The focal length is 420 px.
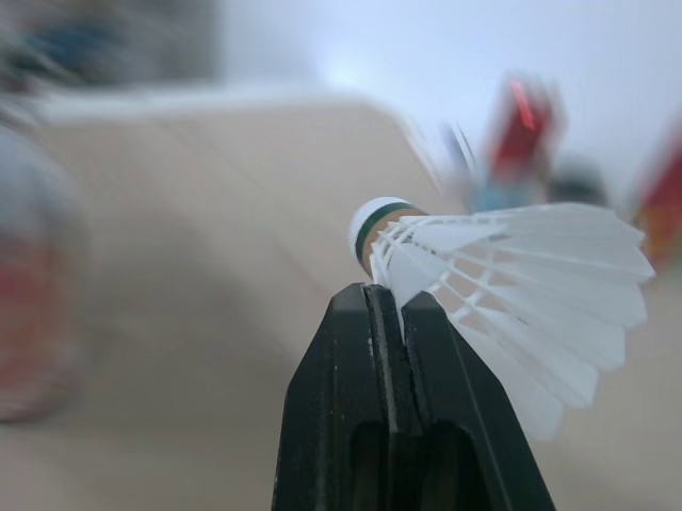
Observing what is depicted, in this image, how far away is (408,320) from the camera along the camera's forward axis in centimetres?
7.2

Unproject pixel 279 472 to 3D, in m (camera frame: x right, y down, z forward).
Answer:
(-0.008, 0.028, 0.055)

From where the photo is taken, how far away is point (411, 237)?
0.348 feet

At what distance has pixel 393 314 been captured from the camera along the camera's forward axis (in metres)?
0.075

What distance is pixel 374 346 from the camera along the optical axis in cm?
6.7

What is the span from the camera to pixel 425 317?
73mm

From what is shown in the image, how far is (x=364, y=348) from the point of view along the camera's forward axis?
66 millimetres

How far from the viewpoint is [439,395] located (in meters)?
0.059

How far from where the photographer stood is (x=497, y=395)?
0.205ft

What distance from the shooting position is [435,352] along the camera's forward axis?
6.6 centimetres
